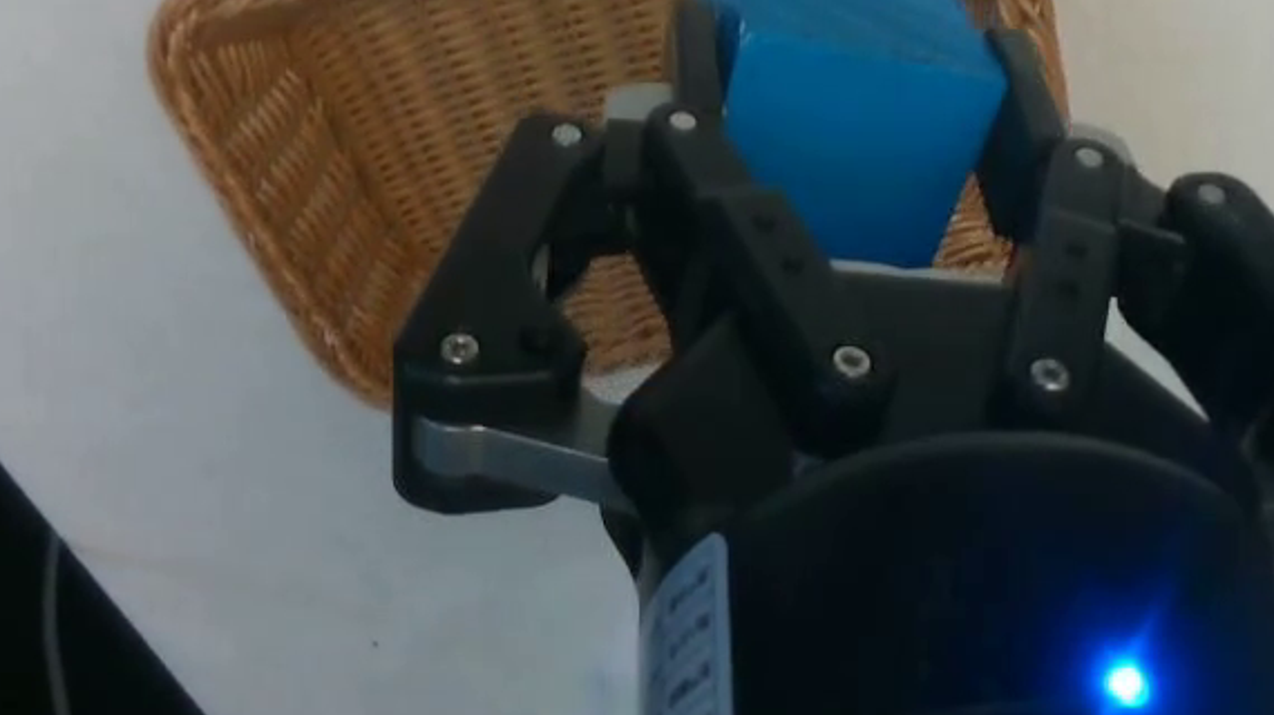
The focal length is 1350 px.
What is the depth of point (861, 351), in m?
0.137
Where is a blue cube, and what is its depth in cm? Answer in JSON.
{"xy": [852, 92], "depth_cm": 20.1}
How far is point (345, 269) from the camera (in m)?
0.536
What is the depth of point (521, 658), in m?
0.733
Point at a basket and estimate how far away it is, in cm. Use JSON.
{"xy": [390, 110], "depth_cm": 52.7}
